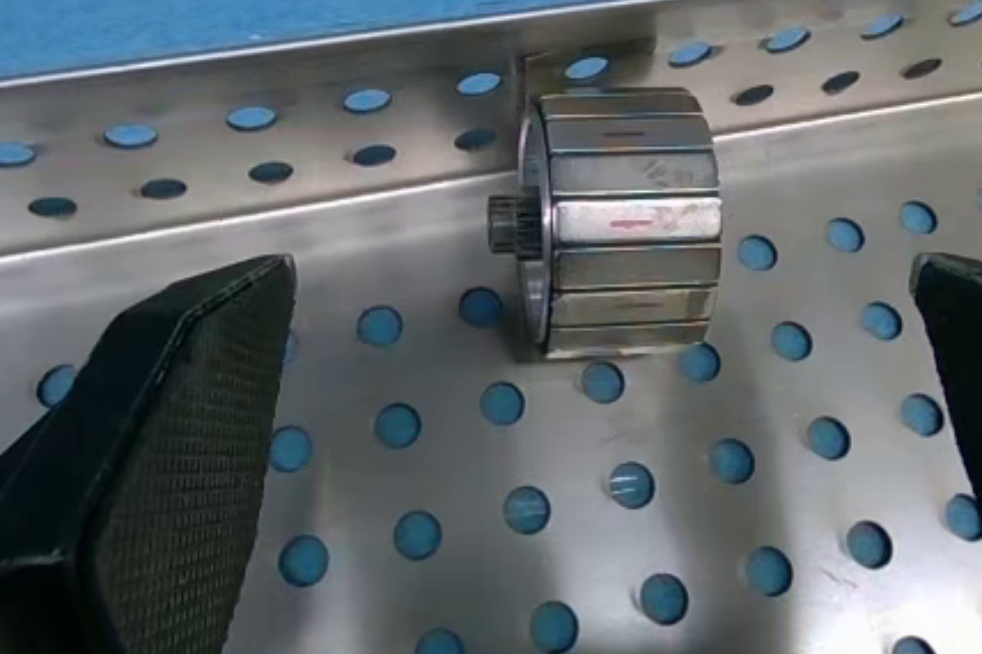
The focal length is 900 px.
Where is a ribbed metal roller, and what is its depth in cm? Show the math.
Pixel: (613, 219)
Opposite edges: (600, 90), (610, 353)
Size in pixels = sqrt((610 - 600)^2 + (353 - 90)^2) = 263 px
True size: about 3.4 cm
Distance = focal length * true size / size in pixels = 900 * 3.4 / 263 = 11.6 cm
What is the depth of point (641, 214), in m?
0.108
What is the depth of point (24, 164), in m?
0.112
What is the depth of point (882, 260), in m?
0.142
